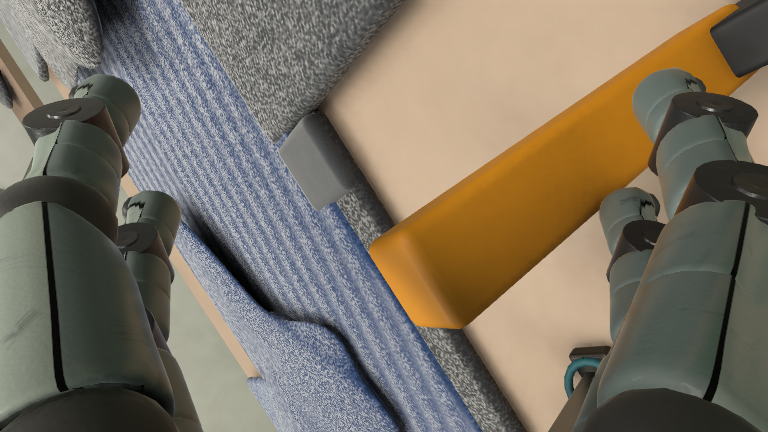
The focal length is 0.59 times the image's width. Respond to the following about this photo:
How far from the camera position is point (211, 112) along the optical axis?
0.66 meters

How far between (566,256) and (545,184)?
27.6cm

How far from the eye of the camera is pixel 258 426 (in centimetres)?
408.8

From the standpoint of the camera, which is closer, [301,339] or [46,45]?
[301,339]

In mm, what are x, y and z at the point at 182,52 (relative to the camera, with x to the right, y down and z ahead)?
(-279, -226, 635)

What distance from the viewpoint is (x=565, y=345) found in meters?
0.44

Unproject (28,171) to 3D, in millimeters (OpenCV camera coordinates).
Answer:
(-73, -9, 95)

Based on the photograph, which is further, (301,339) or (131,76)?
(131,76)

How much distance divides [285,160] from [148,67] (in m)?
0.35

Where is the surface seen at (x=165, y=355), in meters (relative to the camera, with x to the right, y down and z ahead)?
(-0.046, 0.030, 0.097)

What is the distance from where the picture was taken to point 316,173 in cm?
53.7

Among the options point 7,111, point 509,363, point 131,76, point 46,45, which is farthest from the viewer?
point 7,111

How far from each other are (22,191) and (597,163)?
15.0 centimetres

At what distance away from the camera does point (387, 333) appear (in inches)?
23.86

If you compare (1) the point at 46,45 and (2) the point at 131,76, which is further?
(1) the point at 46,45

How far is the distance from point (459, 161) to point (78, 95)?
343 millimetres

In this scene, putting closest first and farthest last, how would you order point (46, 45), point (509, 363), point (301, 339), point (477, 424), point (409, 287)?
point (409, 287)
point (509, 363)
point (477, 424)
point (301, 339)
point (46, 45)

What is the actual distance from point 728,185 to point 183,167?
882 millimetres

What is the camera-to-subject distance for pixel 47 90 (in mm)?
4001

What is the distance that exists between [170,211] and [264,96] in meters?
0.43

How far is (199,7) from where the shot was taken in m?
0.54

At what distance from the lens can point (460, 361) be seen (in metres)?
0.53

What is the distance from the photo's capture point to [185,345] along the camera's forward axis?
3976 millimetres
